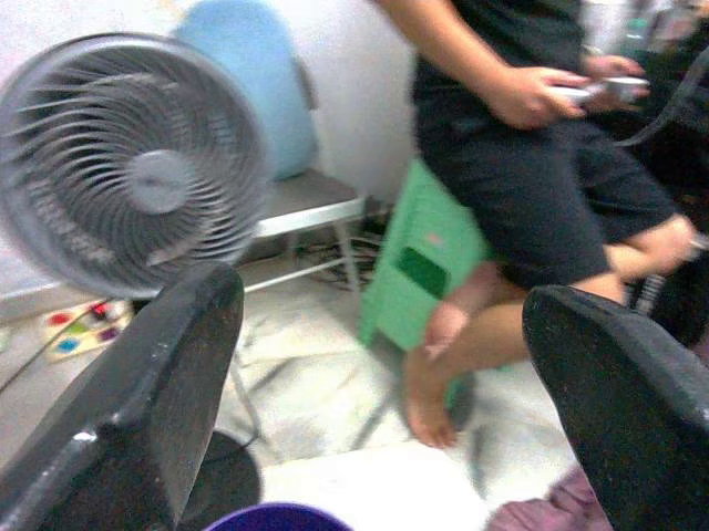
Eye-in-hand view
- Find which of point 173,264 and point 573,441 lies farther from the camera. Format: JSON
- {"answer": "point 173,264"}
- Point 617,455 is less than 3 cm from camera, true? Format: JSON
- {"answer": false}
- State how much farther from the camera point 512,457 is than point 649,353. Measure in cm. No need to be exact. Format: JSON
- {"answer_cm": 92}
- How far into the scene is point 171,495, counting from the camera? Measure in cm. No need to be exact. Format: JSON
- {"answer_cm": 7}
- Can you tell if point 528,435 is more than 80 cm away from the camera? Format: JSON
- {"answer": true}
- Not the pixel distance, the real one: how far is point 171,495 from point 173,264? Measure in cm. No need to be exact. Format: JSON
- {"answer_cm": 46}
